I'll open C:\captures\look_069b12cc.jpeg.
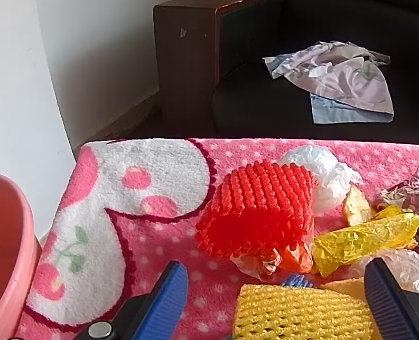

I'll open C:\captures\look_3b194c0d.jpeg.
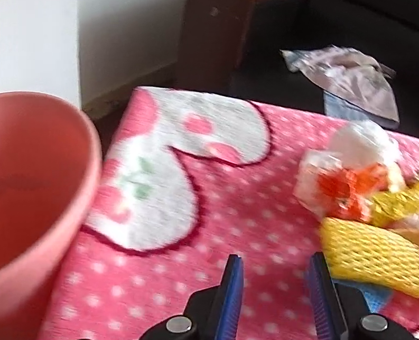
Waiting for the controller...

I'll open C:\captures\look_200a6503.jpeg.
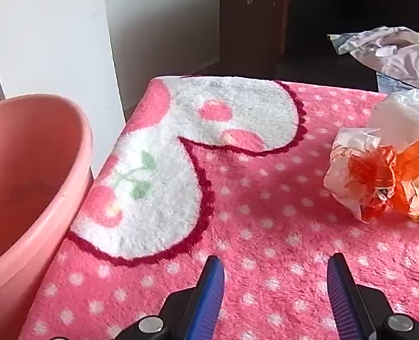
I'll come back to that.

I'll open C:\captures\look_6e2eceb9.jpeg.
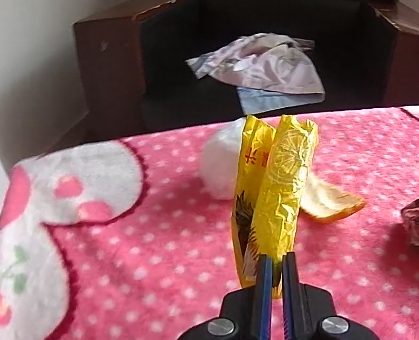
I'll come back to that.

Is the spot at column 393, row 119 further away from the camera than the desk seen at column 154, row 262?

yes

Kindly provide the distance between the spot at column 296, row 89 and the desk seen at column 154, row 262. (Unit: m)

around 0.585 m

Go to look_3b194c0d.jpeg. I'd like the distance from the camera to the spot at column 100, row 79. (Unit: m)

around 1.126 m

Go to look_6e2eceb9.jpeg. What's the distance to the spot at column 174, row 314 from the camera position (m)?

around 0.190 m

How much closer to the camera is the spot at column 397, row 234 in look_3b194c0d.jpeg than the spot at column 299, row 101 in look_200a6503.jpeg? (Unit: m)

0.065 m

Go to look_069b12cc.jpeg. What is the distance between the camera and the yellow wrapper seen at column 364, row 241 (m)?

around 0.211 m

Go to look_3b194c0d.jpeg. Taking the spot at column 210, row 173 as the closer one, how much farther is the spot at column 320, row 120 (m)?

around 0.073 m

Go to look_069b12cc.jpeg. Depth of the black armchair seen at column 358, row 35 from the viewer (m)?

around 0.920 m

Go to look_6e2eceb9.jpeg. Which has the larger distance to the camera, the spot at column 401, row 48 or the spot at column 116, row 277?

the spot at column 401, row 48

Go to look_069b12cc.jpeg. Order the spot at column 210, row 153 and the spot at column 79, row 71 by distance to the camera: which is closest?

the spot at column 210, row 153

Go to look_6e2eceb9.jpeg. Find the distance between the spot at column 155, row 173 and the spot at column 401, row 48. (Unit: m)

around 0.530 m

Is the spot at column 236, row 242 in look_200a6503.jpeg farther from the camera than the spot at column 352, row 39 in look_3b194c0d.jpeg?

no

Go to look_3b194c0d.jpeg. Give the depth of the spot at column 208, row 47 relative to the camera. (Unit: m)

around 0.803 m

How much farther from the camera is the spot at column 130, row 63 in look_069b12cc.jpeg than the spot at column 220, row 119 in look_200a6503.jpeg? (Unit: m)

0.938 m

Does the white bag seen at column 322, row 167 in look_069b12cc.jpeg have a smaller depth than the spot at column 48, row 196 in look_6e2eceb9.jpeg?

yes

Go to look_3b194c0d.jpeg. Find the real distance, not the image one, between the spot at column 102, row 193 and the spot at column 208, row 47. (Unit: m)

around 0.658 m

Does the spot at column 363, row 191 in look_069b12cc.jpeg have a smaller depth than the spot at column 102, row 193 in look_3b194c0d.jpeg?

no

